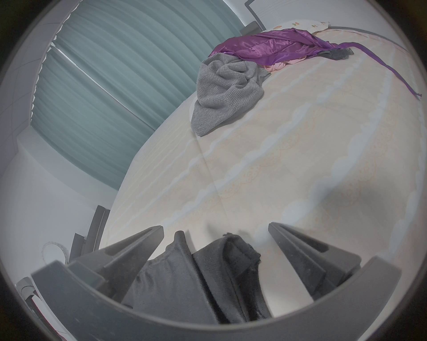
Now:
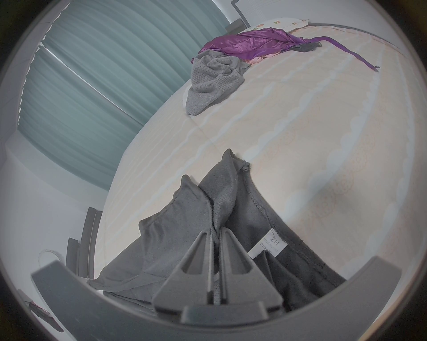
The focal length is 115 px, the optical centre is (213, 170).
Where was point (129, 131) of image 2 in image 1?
[141, 134]
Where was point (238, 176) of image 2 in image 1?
[242, 272]
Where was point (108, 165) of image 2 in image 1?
[119, 166]
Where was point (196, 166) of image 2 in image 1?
[194, 219]
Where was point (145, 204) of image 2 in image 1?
hidden
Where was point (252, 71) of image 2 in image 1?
[274, 81]
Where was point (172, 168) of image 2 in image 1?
[169, 207]
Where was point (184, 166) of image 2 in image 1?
[181, 210]
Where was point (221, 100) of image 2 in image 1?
[233, 121]
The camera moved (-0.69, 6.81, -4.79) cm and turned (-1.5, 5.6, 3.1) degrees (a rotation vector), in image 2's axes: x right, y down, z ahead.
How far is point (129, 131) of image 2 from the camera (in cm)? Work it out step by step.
Same point in image 1: (141, 134)
Lens distortion: too large to triangulate
Depth by eye ≈ 133.4 cm
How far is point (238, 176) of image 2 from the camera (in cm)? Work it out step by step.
Same point in image 1: (242, 272)
Lens distortion: too large to triangulate
Depth by eye ≈ 12.0 cm
